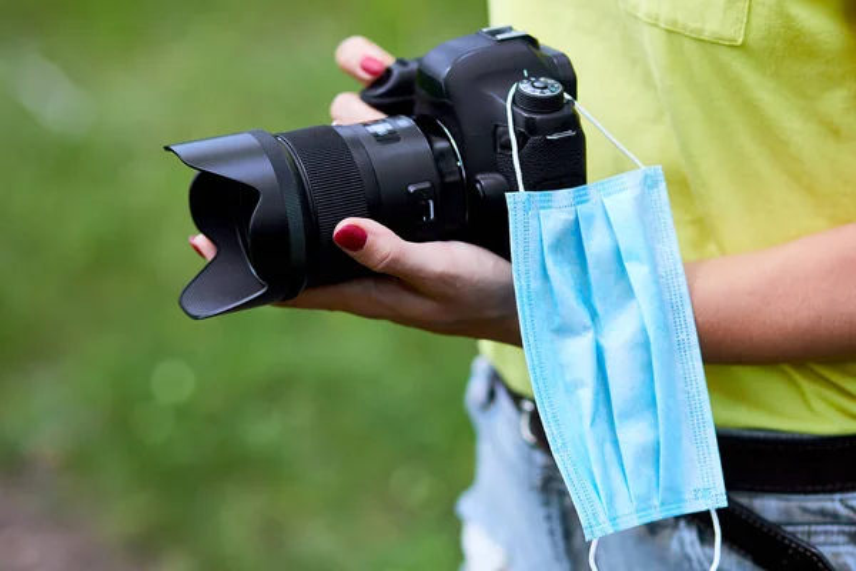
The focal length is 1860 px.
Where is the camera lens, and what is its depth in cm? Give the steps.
Location: (310, 200)
Edges: (210, 237), (458, 157)
Size in pixels = √((458 - 210)² + (237 - 157)²) = 261 px
Physical size ≈ 13.1 cm
Depth = focal length · physical size / size in pixels = 1860 · 13.1 / 261 = 93.4 cm
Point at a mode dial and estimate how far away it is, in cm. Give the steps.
Location: (539, 94)
Edges: (514, 93), (564, 97)
Size in pixels = √((564 - 514)² + (97 - 93)²) = 50 px
Physical size ≈ 2.4 cm
Depth = focal length · physical size / size in pixels = 1860 · 2.4 / 50 = 89.3 cm
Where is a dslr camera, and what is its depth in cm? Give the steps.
Location: (385, 170)
Edges: (180, 299), (574, 87)
Size in pixels = √((574 - 180)² + (299 - 87)²) = 447 px
Physical size ≈ 22.6 cm
Depth = focal length · physical size / size in pixels = 1860 · 22.6 / 447 = 94.0 cm
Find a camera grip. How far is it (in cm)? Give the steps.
Location: (547, 163)
Edges: (498, 166), (584, 162)
Size in pixels = √((584 - 498)² + (166 - 162)²) = 86 px
Physical size ≈ 4.2 cm
Depth = focal length · physical size / size in pixels = 1860 · 4.2 / 86 = 90.8 cm
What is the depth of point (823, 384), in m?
0.918
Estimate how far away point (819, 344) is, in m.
0.889
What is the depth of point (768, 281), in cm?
89.6
